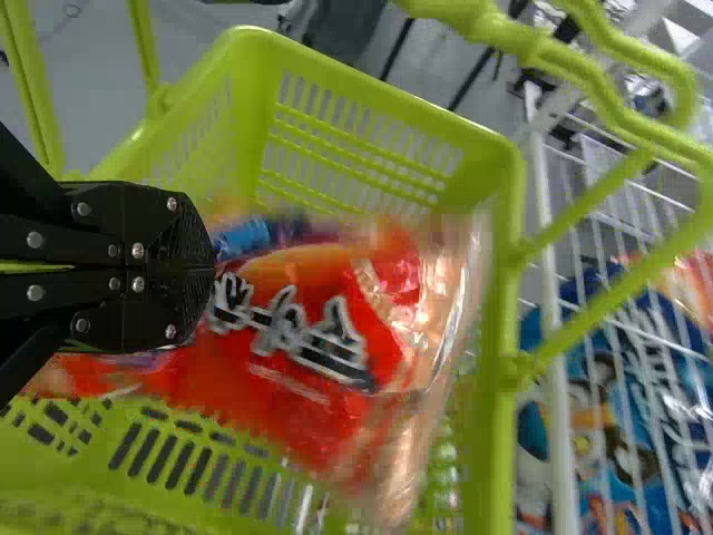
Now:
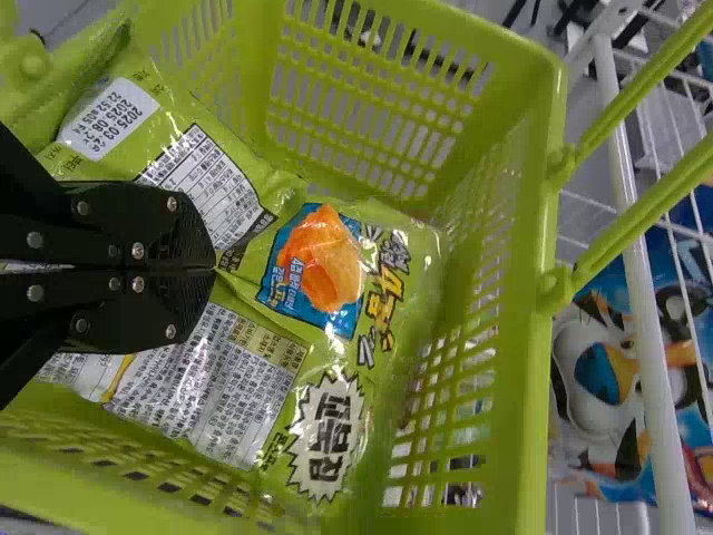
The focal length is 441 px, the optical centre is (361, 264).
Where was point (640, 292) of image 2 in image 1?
[555, 374]
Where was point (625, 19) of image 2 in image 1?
[558, 122]
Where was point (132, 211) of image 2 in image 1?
on the gripper
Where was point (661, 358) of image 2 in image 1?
[569, 435]
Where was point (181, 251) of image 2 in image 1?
on the gripper
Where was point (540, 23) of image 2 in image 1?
[504, 80]
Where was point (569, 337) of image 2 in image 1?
hidden
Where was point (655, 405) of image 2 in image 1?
[561, 478]
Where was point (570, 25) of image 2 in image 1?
[531, 83]
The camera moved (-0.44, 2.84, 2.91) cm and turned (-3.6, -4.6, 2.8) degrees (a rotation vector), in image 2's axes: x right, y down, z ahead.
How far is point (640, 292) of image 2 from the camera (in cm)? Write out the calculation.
Match in image 1: (555, 374)
Lens distortion: small
Without the rotation = (555, 374) rotated by (3.6, 4.6, -2.8) degrees = (601, 338)
Shift in y = 338 - 292 = 46 px
Pixels from centre = 338 - 264 = 74 px
Depth = (focal length * move down - pixels from centre * move ahead) / shift = (441 * 2.84 - 74 * 2.91) / 46 = (1252.44 - 215.34) / 46 = 1037.1 / 46 = 22.5 cm
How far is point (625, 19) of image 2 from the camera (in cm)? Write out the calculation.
Match in image 1: (558, 122)
Lens distortion: small
Without the rotation = (558, 122) rotated by (3.6, 4.6, -2.8) degrees = (599, 73)
Shift in y = 73 - 19 = 54 px
Pixels from centre = 73 - 264 = -191 px
Depth = (focal length * move down - pixels from centre * move ahead) / shift = (441 * 2.84 - (-191) * 2.91) / 54 = (1252.44 - (-555.81)) / 54 = 1808.25 / 54 = 33.5 cm
